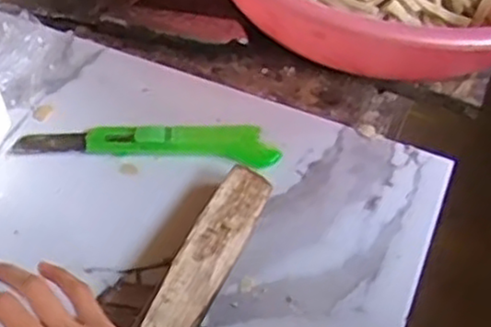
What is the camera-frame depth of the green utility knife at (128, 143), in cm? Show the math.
Edges: (19, 138), (281, 155)
Real size across the view ≈ 19.6 cm
Size in the image = √((281 - 19)² + (155 - 138)²) = 263 px
Focal length ≈ 710 px
Depth = focal length × real size / size in the image = 710 × 19.6 / 263 = 52.9 cm
